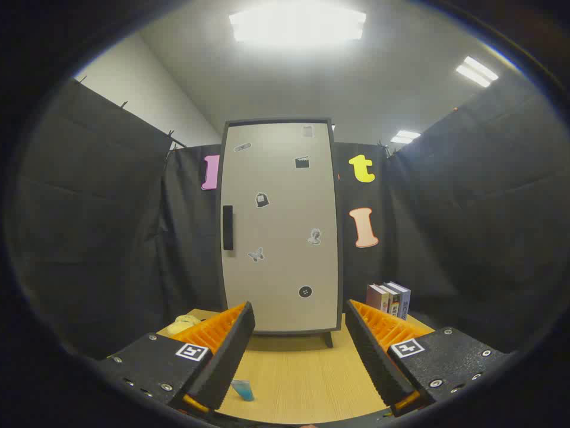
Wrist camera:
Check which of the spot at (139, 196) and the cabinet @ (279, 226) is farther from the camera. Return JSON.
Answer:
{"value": "spot at (139, 196)"}
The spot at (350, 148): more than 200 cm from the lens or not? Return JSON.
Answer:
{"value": false}
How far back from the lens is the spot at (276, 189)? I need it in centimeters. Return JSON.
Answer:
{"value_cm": 58.2}
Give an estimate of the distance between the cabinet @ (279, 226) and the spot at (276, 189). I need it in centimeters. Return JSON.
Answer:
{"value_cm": 12.7}
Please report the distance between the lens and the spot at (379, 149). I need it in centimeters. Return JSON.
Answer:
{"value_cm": 142.0}
